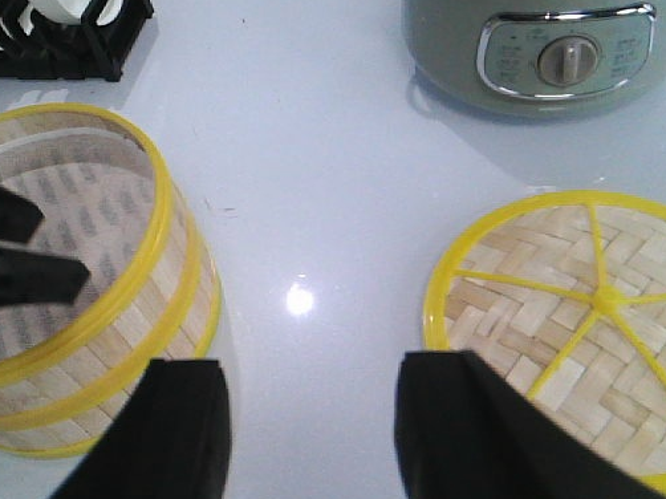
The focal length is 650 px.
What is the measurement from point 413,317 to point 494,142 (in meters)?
0.182

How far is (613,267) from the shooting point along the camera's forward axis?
442 millimetres

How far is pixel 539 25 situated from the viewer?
0.466m

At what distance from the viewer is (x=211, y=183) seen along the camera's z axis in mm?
577

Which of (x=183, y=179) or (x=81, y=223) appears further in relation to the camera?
(x=183, y=179)

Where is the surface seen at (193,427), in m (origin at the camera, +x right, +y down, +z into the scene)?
(-0.018, 0.023, 0.084)

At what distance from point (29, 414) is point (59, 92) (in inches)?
16.02

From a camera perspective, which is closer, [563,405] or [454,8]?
[563,405]

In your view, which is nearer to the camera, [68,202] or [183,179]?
[68,202]

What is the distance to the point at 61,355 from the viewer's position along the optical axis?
0.358m

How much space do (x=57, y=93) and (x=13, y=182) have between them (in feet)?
0.780

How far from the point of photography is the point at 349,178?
560 mm

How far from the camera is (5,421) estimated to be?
0.393m

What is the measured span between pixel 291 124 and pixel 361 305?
20.6cm

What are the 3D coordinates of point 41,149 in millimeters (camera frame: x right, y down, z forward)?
(-219, -75, 479)

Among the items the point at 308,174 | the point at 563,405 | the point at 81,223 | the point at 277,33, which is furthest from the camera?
the point at 277,33

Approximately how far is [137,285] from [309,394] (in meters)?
0.148

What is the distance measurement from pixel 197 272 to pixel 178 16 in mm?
397

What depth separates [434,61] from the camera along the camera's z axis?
0.552m

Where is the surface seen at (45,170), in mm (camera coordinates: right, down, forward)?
(-214, -59, 477)

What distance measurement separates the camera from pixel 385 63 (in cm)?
63.7

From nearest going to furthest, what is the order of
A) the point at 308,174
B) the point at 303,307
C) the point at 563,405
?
the point at 563,405
the point at 303,307
the point at 308,174

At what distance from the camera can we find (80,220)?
1.487ft
